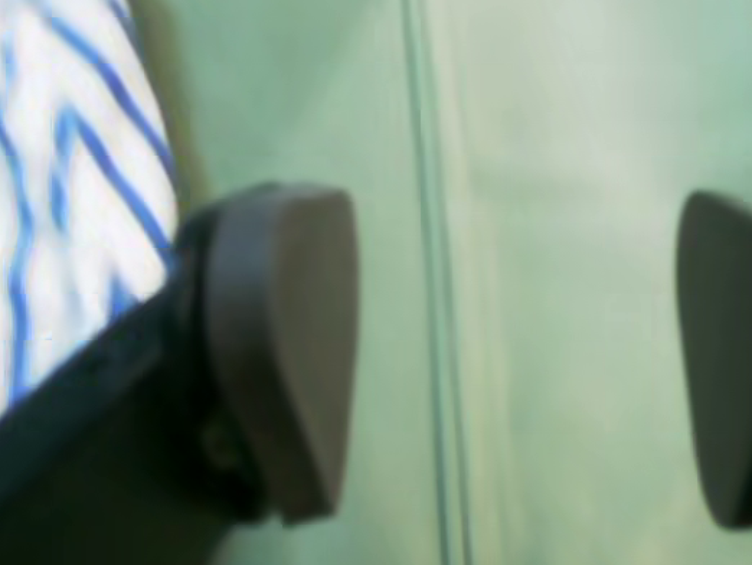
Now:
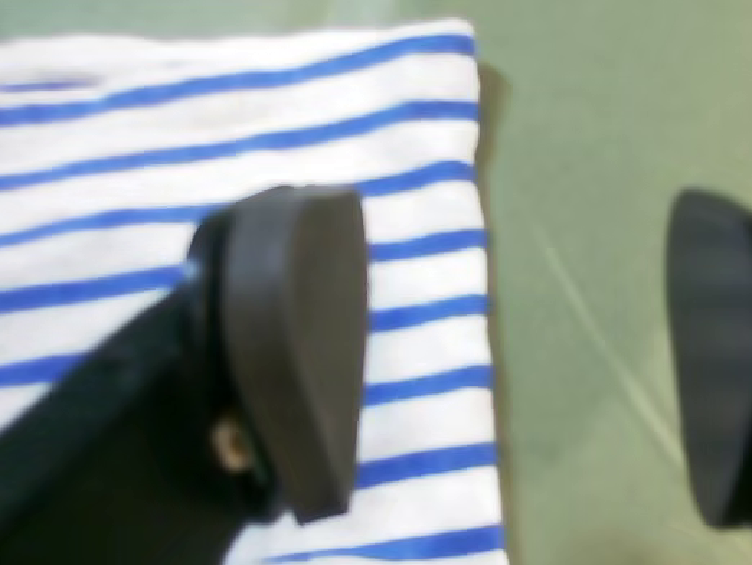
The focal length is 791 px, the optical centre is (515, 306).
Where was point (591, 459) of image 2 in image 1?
hidden
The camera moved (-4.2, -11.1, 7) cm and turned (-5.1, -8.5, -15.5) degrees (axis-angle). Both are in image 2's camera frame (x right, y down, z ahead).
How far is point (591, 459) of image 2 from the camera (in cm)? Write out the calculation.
Same point in image 1: hidden, so can't triangulate
Estimated depth ≈ 18.2 cm
